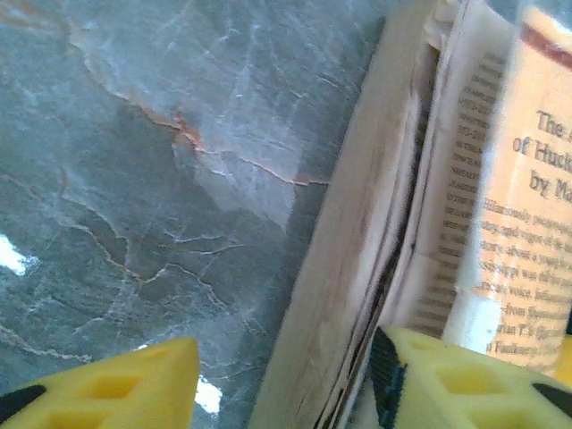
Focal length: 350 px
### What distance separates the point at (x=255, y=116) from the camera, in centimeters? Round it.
Estimated at 11 centimeters.

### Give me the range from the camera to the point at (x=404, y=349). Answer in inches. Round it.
About 3 inches.

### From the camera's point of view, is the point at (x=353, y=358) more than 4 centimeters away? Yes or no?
yes

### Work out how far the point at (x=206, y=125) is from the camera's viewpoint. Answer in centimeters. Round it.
It's roughly 10 centimeters from the lens.

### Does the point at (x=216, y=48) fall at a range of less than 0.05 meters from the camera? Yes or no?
no

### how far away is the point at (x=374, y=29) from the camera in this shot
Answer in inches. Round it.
Its depth is about 4 inches.

